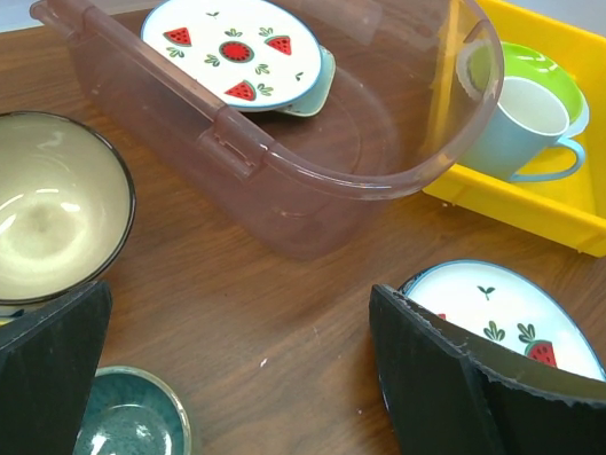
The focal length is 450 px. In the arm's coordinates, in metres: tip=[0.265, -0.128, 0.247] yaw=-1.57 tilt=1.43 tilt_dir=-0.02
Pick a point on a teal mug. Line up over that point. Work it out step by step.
Teal mug: pixel (124, 441)
Spot straight below the gripper: (205, 420)
Gap right in the image ≈ -0.056 m
Gap up in the image ≈ -0.018 m
Image right, in the arm's axes = (cos(yaw), sin(yaw)) = (cos(-1.57), sin(-1.57)) = (0.001, -1.000)
Image up, in the arm's axes = (-sin(yaw), cos(yaw)) = (1.000, 0.001)
Move = gap right · image right + gap up · image up = -0.056 · (0.001, -1.000) + (-0.018) · (1.000, 0.001) = (-0.018, 0.056) m
Goal = tip + move = (0.265, -0.128) + (-0.018, 0.056) = (0.247, -0.072) m
Distance to move = √((-0.018)² + 0.056²) = 0.059 m
Lined up before the move (within 0.02 m)? 0.059 ≥ 0.02, so no
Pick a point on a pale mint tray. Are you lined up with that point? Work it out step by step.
Pale mint tray: pixel (309, 97)
Spot straight below the gripper: (205, 420)
Gap right in the image ≈ 0.093 m
Gap up in the image ≈ 0.335 m
Image right, in the arm's axes = (cos(yaw), sin(yaw)) = (cos(-1.57), sin(-1.57)) = (0.001, -1.000)
Image up, in the arm's axes = (-sin(yaw), cos(yaw)) = (1.000, 0.001)
Move = gap right · image right + gap up · image up = 0.093 · (0.001, -1.000) + 0.335 · (1.000, 0.001) = (0.335, -0.093) m
Goal = tip + move = (0.265, -0.128) + (0.335, -0.093) = (0.600, -0.221) m
Distance to move = √(0.335² + (-0.093)²) = 0.348 m
Lined up (within 0.02 m)? 0.348 ≥ 0.02, so no
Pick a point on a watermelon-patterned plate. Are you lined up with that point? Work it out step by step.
Watermelon-patterned plate: pixel (233, 48)
Spot straight below the gripper: (205, 420)
Gap right in the image ≈ 0.003 m
Gap up in the image ≈ 0.392 m
Image right, in the arm's axes = (cos(yaw), sin(yaw)) = (cos(-1.57), sin(-1.57)) = (0.001, -1.000)
Image up, in the arm's axes = (-sin(yaw), cos(yaw)) = (1.000, 0.001)
Move = gap right · image right + gap up · image up = 0.003 · (0.001, -1.000) + 0.392 · (1.000, 0.001) = (0.392, -0.003) m
Goal = tip + move = (0.265, -0.128) + (0.392, -0.003) = (0.657, -0.131) m
Distance to move = √(0.392² + (-0.003)²) = 0.392 m
Lined up (within 0.02 m)? 0.392 ≥ 0.02, so no
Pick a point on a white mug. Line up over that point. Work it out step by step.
White mug: pixel (525, 120)
Spot straight below the gripper: (205, 420)
Gap right in the image ≈ 0.304 m
Gap up in the image ≈ 0.276 m
Image right, in the arm's axes = (cos(yaw), sin(yaw)) = (cos(-1.57), sin(-1.57)) = (0.001, -1.000)
Image up, in the arm's axes = (-sin(yaw), cos(yaw)) = (1.000, 0.001)
Move = gap right · image right + gap up · image up = 0.304 · (0.001, -1.000) + 0.276 · (1.000, 0.001) = (0.276, -0.304) m
Goal = tip + move = (0.265, -0.128) + (0.276, -0.304) = (0.541, -0.432) m
Distance to move = √(0.276² + (-0.304)²) = 0.411 m
Lined up before the move (within 0.02 m)? 0.411 ≥ 0.02, so no
